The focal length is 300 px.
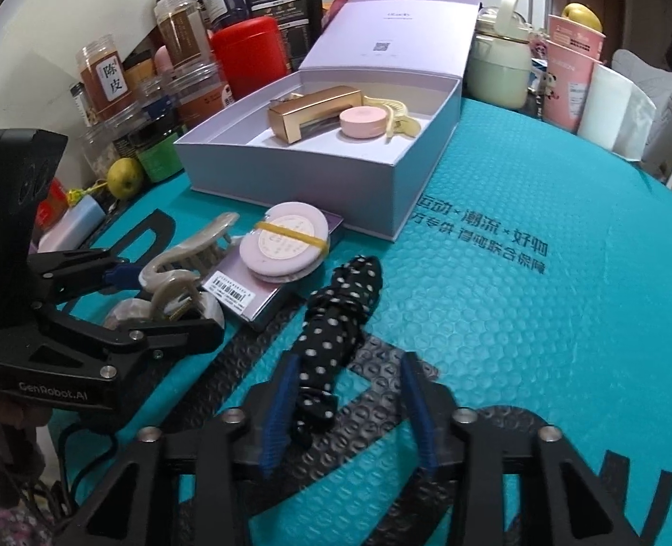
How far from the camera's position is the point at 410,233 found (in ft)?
0.635

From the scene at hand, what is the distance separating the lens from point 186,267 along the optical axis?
173 mm

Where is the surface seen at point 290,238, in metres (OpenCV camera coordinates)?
(-0.026, -0.019, 0.166)

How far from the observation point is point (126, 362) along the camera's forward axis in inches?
3.58

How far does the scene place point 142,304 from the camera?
14.7cm

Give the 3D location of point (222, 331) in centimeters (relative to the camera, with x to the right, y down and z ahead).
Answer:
(-5.9, 3.0, 14.2)

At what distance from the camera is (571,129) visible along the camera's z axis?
0.285m

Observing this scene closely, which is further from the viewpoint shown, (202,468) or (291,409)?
(291,409)

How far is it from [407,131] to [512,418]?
0.272m

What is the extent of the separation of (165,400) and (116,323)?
0.057 meters

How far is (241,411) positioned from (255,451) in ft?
0.047

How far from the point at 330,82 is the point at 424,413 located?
394 mm

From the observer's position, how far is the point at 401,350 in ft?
0.475

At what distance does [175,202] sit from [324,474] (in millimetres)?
280

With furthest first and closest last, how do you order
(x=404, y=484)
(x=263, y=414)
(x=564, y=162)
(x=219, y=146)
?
(x=564, y=162)
(x=219, y=146)
(x=404, y=484)
(x=263, y=414)

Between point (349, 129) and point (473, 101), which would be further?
point (473, 101)

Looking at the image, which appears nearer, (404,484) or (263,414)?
(263,414)

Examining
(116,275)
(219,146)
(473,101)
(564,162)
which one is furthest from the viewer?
(473,101)

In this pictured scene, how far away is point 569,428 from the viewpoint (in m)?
0.099

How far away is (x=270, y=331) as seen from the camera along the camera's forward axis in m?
0.163

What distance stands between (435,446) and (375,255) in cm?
13.5

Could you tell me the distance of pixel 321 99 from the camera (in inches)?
11.04

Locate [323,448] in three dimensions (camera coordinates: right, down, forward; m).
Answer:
(-0.007, 0.081, 0.120)
